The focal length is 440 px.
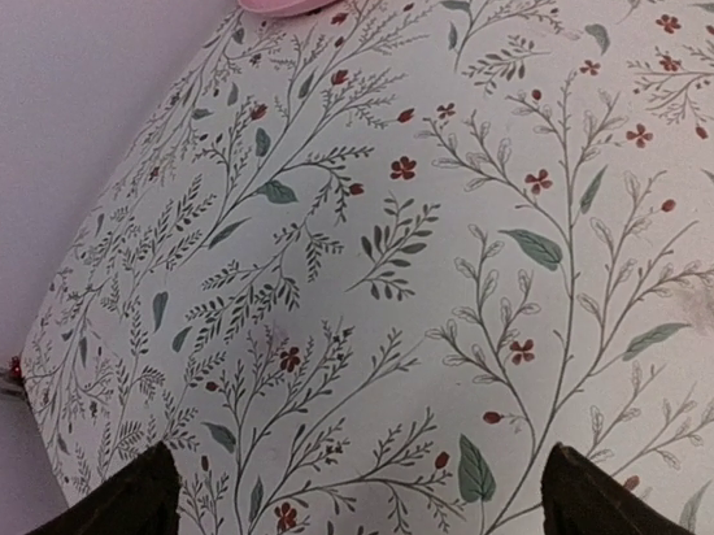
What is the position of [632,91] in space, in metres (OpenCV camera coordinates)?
(0.153, -0.096, 0.199)

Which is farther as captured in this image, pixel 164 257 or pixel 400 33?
pixel 164 257

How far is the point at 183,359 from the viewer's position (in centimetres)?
28.8

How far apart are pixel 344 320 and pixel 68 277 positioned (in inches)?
13.81

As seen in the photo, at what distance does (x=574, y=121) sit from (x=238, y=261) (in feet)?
0.742

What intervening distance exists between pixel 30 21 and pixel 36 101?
0.084 metres

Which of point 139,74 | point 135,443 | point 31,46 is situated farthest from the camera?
point 139,74

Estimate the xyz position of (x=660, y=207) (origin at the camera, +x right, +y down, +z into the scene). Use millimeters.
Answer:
(146, -28, 178)

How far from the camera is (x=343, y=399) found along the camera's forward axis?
225 mm

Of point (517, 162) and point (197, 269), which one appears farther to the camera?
point (197, 269)

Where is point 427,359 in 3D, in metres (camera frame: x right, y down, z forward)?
(0.034, 0.045, 0.212)

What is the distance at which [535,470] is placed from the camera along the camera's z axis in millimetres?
171

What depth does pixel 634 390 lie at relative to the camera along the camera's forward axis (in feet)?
0.530

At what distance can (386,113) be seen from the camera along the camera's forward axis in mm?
273

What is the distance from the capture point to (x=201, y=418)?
26.5cm

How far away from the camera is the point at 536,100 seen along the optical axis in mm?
226

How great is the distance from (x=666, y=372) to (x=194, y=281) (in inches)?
11.63

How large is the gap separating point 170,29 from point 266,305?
356mm

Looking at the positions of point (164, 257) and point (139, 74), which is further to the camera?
point (139, 74)

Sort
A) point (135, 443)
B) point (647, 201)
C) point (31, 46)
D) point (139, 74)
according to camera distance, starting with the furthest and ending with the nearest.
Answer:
1. point (139, 74)
2. point (31, 46)
3. point (135, 443)
4. point (647, 201)

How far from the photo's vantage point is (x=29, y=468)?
0.366 m

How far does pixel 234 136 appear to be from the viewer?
34.0 cm

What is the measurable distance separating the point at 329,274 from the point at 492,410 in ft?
0.388
